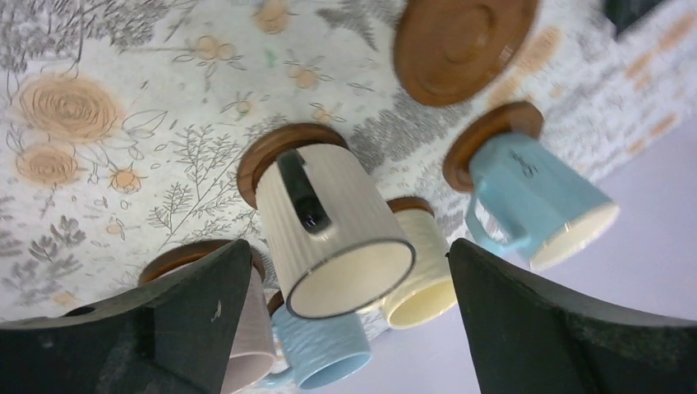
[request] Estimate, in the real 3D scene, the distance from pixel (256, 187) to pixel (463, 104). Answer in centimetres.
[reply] roughly 18.4 centimetres
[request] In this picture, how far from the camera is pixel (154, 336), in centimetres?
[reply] Around 7.7 centimetres.
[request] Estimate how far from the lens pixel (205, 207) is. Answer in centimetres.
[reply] 27.1 centimetres.
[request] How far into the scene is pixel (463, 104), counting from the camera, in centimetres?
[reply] It's 30.1 centimetres away.
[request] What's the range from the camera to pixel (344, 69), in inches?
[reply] Close to 9.1 inches.
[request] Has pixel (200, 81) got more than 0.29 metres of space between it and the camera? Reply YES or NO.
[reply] NO
